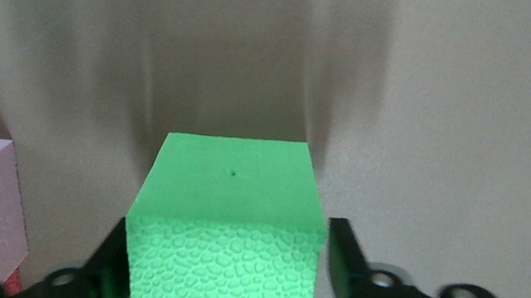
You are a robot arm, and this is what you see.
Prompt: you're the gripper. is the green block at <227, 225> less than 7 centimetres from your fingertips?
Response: yes

